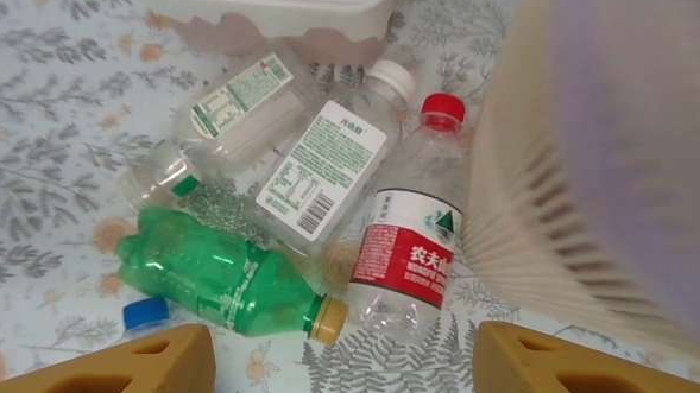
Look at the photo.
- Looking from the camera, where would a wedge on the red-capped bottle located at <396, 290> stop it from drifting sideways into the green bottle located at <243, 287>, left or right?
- Left
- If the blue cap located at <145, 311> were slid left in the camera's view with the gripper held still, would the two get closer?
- No
